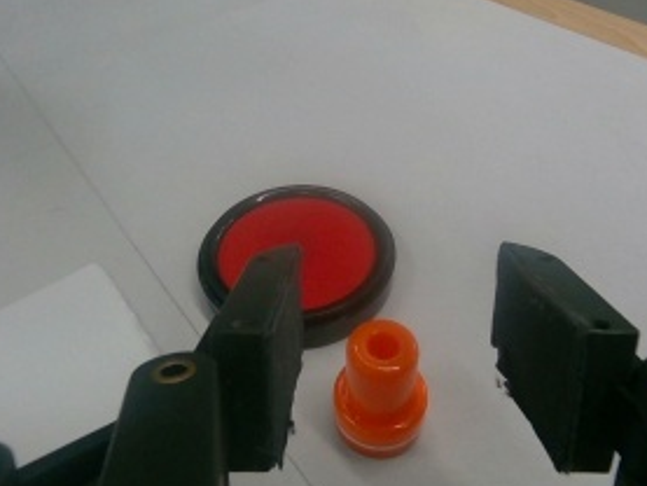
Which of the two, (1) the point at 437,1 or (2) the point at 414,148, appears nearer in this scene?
(2) the point at 414,148

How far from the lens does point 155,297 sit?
7.27 inches

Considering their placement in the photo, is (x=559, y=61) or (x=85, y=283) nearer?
(x=85, y=283)

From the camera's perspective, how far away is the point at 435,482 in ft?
0.439

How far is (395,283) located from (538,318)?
102mm

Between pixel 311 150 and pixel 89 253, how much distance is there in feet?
0.347

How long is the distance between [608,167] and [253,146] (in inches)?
6.52

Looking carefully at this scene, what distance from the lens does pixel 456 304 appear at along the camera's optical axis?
0.573 feet

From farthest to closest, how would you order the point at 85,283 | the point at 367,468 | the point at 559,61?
1. the point at 559,61
2. the point at 85,283
3. the point at 367,468

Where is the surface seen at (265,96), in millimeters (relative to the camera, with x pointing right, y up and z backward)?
(-31, 79, -279)

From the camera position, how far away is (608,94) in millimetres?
268

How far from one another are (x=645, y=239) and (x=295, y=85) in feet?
0.628

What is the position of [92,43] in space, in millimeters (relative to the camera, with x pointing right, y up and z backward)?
(-145, 126, -331)

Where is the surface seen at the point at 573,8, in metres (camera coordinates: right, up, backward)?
(0.198, 0.186, -0.393)

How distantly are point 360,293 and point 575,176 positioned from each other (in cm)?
12.4

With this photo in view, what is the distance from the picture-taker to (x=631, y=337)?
0.221 feet

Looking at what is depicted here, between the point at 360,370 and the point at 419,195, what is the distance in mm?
112

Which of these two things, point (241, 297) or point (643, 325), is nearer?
point (241, 297)

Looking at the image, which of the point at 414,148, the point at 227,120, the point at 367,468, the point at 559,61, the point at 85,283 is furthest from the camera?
the point at 559,61

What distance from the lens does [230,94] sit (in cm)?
28.3

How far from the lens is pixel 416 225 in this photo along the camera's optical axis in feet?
0.669

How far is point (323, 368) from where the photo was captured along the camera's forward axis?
16.1 cm

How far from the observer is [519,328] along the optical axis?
0.288 feet
